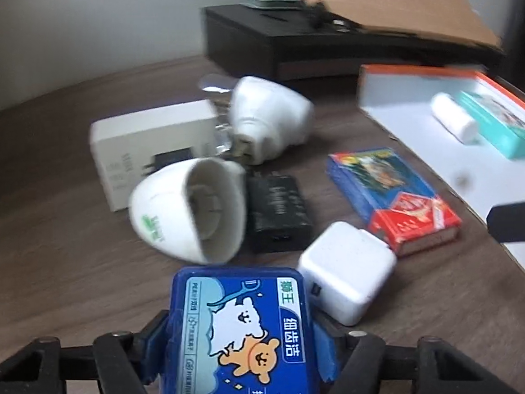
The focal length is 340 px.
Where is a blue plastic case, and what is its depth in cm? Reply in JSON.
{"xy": [239, 351], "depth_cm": 11.7}
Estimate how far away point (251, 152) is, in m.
0.227
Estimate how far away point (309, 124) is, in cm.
24.0
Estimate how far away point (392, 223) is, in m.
0.183
